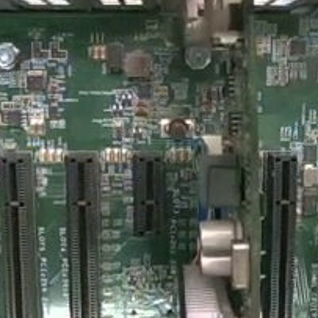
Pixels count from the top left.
depth of the gpu located at column 210, row 317
Measure in millimeters.

132mm

Depth of the point at column 137, row 171 from the viewer? Measure in millimeters.

188mm

What is the distance between the gpu located at column 210, row 317 and the motherboard located at column 116, row 85, measured point to point? Measure in millimeters.

86mm

Give the depth of the point at column 2, row 241 relative to the camera. Measure in millimeters.

196mm

Along the viewing direction, how far away is the motherboard located at column 116, row 85? Measure in millimeters.

192mm

please estimate depth for the point at column 22, row 2
Measure in millimeters.

167mm

Q: distance between the point at column 22, row 2 and the point at column 298, row 169? Measure in millimeters.

96mm

What's the range from the camera to the point at column 57, row 44? Measure in millimeters.

190mm

